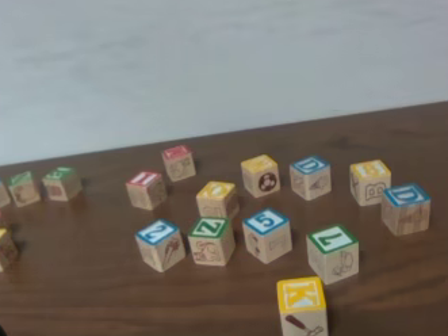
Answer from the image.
how wide the yellow block near (x=299, y=291) is in millimetres? 30 millimetres, roughly.
